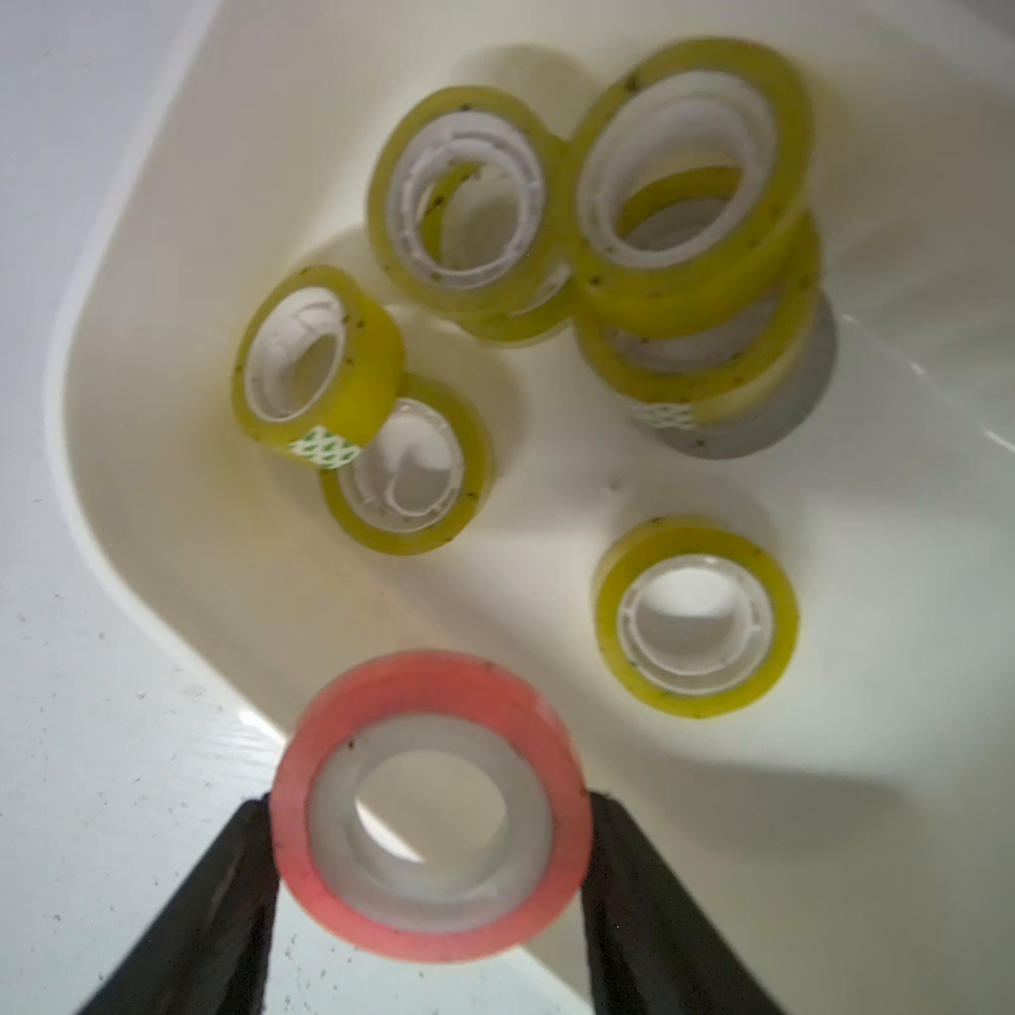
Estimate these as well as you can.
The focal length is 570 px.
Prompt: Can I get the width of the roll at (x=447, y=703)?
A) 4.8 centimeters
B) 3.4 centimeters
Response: A

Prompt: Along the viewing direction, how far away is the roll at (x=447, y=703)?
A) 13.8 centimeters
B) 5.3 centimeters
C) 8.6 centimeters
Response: C

